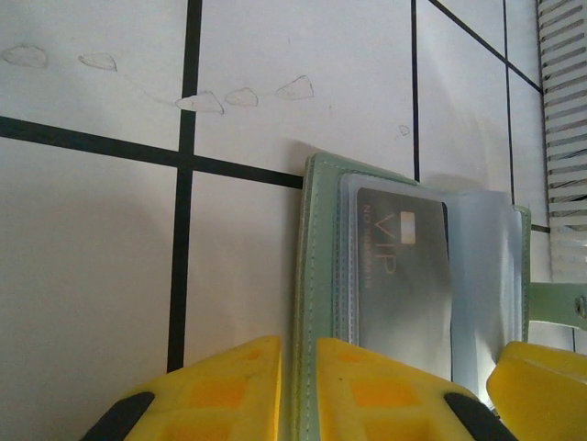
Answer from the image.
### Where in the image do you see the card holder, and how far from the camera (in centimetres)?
[307, 277], 10.0 cm

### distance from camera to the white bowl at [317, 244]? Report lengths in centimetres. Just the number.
Not in the image.

